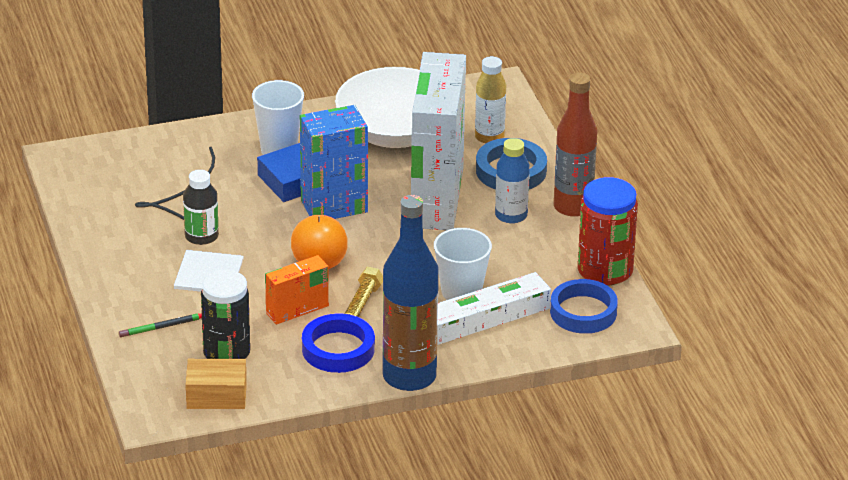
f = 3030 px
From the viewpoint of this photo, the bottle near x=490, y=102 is 4.66 m away.
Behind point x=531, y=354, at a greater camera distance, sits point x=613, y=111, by 2.07 m.
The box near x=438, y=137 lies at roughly 4.43 m from the camera.
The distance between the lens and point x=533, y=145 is 4.66 m.
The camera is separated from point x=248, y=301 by 4.23 m.
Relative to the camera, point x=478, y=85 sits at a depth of 4.66 m.
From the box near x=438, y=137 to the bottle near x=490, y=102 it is 0.26 m.
